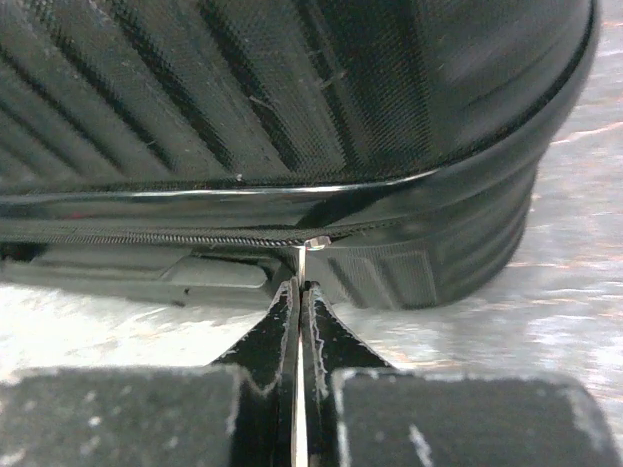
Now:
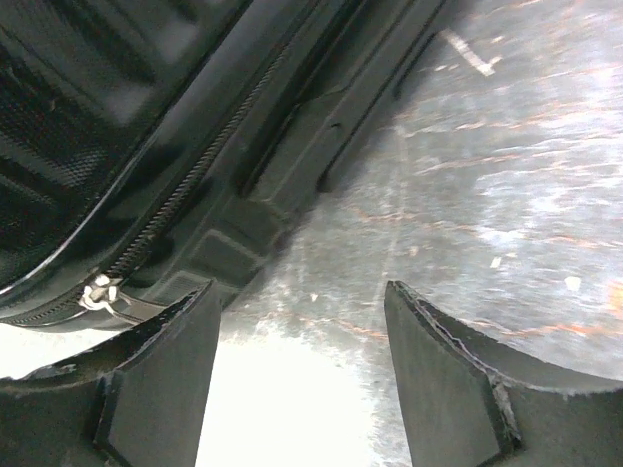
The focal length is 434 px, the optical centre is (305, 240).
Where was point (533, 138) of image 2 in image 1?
[584, 280]
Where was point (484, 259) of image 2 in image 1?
hidden
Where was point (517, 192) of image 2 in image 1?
[576, 340]
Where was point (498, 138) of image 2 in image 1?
[546, 279]
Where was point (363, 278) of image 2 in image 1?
hidden
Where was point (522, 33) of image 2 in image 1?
[555, 171]
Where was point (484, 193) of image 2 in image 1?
[538, 340]
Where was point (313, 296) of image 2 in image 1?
hidden
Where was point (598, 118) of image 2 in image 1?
out of view
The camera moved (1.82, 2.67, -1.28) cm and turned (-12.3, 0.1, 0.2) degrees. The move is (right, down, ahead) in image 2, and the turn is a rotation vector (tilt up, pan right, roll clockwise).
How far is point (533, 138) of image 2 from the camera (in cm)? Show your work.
Same point in image 1: (584, 280)
Lens distortion: small
Corrected for the turn = (584, 280) rotated by (12.3, -0.1, -0.2) degrees = (584, 185)
Parallax in x = 584 - 533 = 51 px
Pixels from centre = 584 - 305 = 279 px
Depth = (focal length * move right - pixels from centre * move ahead) / parallax = (434 * 1.82 - 279 * (-1.28)) / 51 = (789.88 - (-357.12)) / 51 = 1147 / 51 = 22.5 cm
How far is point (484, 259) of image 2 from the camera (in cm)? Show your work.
Same point in image 1: hidden, so can't triangulate
Depth: about 21.0 cm
